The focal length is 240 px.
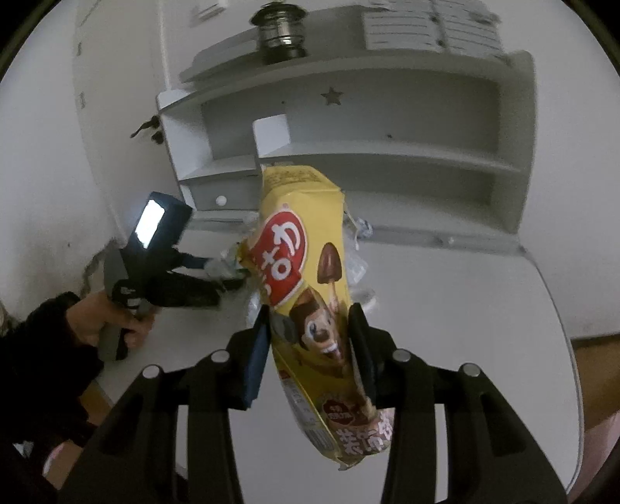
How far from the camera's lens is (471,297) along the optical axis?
245 mm

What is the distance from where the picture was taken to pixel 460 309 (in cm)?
23.5

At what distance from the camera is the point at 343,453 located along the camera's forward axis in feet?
0.348

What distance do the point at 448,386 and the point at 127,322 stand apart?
277 millimetres

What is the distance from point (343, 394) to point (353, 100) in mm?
512

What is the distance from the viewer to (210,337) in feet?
0.833

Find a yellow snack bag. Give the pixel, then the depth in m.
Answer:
(302, 264), 0.101 m

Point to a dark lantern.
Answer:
[280, 35]

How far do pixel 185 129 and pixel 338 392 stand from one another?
64.9 cm

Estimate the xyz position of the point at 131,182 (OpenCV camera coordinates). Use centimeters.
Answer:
(-85.3, -33.2, 84.2)

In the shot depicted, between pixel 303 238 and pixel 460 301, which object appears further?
pixel 460 301

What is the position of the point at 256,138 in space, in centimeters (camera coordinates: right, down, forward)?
(-10.4, -21.5, 40.0)

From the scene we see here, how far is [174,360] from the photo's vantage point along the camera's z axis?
229 mm

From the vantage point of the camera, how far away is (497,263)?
28.1cm

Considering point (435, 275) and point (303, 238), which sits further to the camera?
point (435, 275)

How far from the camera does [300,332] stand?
0.097m

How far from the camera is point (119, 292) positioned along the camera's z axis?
0.175 m

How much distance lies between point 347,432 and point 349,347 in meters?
0.055
